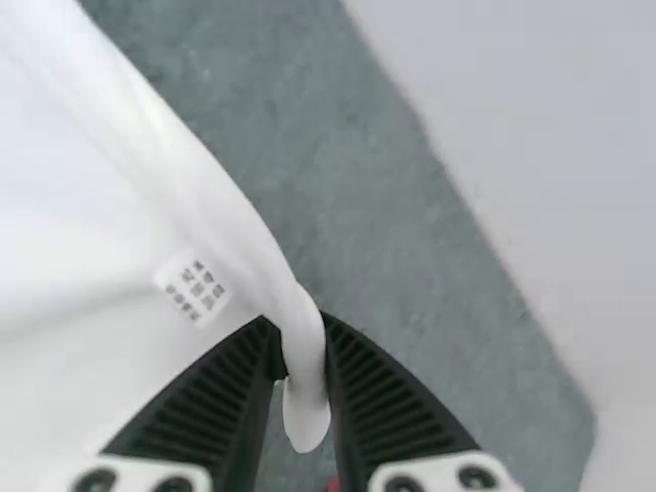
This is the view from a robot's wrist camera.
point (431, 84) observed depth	319 millimetres
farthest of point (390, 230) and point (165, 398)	point (390, 230)
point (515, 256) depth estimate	392 millimetres
